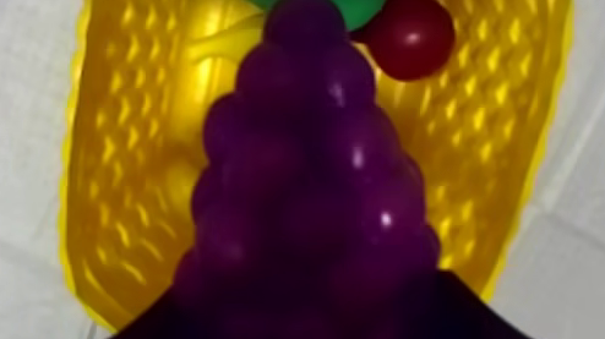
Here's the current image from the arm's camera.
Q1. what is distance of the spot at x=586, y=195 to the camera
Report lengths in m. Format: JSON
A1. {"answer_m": 0.287}

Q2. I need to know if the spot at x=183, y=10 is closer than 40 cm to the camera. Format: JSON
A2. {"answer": true}

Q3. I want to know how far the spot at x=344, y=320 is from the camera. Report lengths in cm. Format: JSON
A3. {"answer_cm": 9.8}

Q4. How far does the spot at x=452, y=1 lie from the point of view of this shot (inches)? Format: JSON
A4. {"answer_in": 8.9}

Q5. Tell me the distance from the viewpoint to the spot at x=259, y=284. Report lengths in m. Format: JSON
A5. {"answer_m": 0.100}

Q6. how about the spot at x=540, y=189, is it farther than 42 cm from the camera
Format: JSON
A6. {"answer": false}

